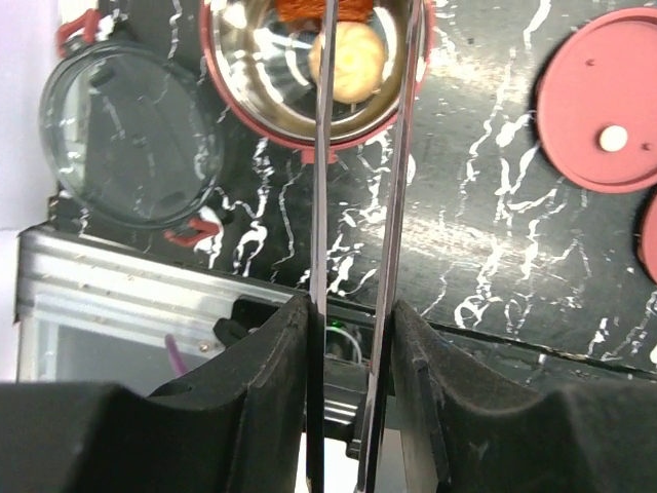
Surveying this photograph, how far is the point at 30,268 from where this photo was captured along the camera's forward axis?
44.4 centimetres

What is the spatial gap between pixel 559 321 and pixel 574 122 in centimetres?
18.9

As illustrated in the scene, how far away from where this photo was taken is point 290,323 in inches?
4.56

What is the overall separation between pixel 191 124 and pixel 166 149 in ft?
0.103

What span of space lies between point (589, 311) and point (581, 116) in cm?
18.6

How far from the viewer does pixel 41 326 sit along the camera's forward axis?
46.0 cm

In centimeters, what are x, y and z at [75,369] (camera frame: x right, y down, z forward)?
(-26.2, 12.8, 47.4)

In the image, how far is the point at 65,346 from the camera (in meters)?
0.466

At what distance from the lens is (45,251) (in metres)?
0.438

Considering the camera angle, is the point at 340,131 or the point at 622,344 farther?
the point at 622,344

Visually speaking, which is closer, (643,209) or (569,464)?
(569,464)

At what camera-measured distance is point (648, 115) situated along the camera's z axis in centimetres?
35.6

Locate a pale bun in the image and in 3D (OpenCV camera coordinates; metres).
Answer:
(349, 60), at (0.016, -0.137, 0.327)

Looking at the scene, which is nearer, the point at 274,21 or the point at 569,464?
the point at 569,464

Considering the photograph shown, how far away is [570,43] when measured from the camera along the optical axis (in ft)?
1.109

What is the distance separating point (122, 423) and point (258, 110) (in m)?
0.298

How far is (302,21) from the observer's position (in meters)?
0.354

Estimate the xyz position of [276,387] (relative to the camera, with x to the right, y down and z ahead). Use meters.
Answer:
(-0.010, 0.027, 0.084)
